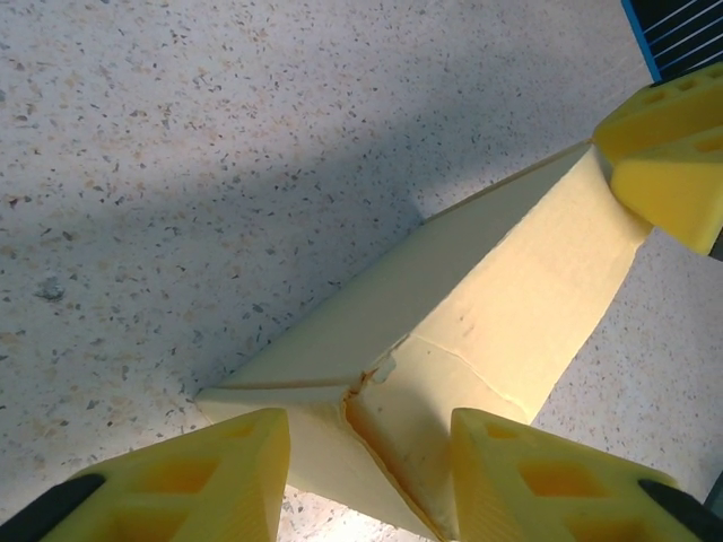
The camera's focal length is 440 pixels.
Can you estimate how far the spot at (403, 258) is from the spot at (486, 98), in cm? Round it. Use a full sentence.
The distance separating the spot at (486, 98) and the spot at (403, 258) is roughly 19 centimetres.
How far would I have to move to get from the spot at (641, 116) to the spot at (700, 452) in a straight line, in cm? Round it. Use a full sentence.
Going straight from the spot at (641, 116) to the spot at (700, 452) covers 33 centimetres.
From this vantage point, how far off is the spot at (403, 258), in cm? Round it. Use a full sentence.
Along the camera's viewing axis, the spot at (403, 258) is 19 centimetres out.
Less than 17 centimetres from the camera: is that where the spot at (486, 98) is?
nope
